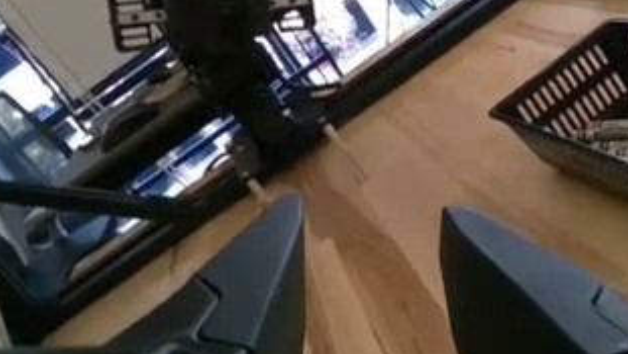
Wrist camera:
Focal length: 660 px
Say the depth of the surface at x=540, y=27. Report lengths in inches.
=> 25.6 in
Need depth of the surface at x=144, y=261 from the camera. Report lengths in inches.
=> 31.1 in
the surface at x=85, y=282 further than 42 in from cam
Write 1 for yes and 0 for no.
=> 0
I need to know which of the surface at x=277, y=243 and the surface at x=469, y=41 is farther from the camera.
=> the surface at x=469, y=41
